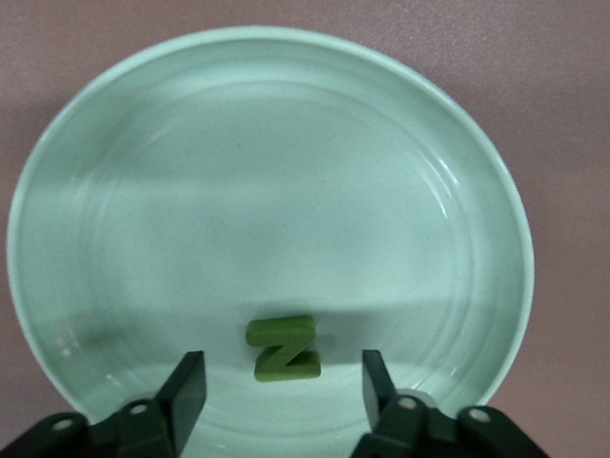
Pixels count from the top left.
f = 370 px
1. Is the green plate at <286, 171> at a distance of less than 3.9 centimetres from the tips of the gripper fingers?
No
